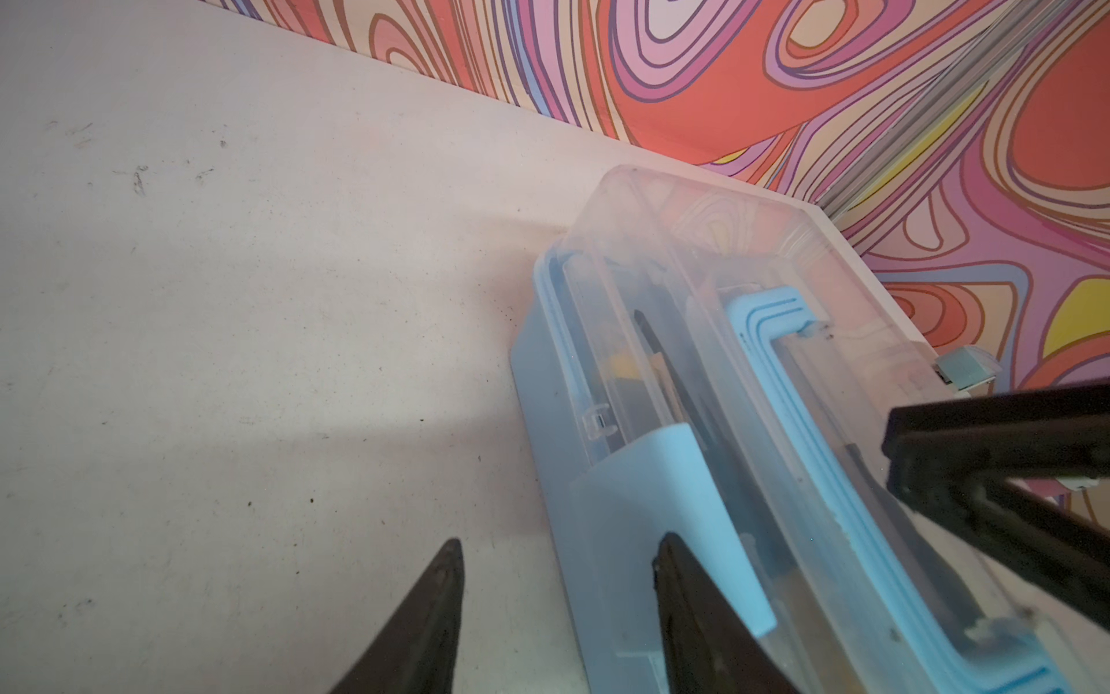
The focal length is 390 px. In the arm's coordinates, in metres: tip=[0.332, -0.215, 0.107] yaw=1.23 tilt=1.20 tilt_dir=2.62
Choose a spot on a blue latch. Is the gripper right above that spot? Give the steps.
Blue latch: pixel (661, 480)
Where the gripper would land: (460, 617)
Offset right in the image ≈ 0.026 m
Offset up in the image ≈ 0.019 m
Image right, in the arm's axes = (cos(yaw), sin(yaw)) = (cos(1.23), sin(1.23)) = (0.334, 0.942)
Image up, in the arm's axes = (-sin(yaw), cos(yaw)) = (-0.942, 0.334)
Move = offset right * image right + offset up * image up = 0.026 * (0.334, 0.942) + 0.019 * (-0.942, 0.334) = (-0.009, 0.031) m
Target = tip + move = (0.332, -0.215) + (-0.009, 0.031) = (0.323, -0.184) m
Distance to move = sqrt((-0.009)^2 + 0.031^2) = 0.032 m
Lined up (within 0.02 m)? 0.032 >= 0.02, so no
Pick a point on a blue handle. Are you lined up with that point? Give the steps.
Blue handle: pixel (763, 324)
Where the gripper would land: (460, 617)
Offset right in the image ≈ 0.065 m
Offset up in the image ≈ 0.070 m
Image right, in the arm's axes = (cos(yaw), sin(yaw)) = (cos(1.23), sin(1.23)) = (0.334, 0.942)
Image up, in the arm's axes = (-sin(yaw), cos(yaw)) = (-0.942, 0.334)
Move = offset right * image right + offset up * image up = 0.065 * (0.334, 0.942) + 0.070 * (-0.942, 0.334) = (-0.044, 0.085) m
Target = tip + move = (0.332, -0.215) + (-0.044, 0.085) = (0.288, -0.130) m
Distance to move = sqrt((-0.044)^2 + 0.085^2) = 0.096 m
Lined up (within 0.02 m)? 0.096 >= 0.02, so no
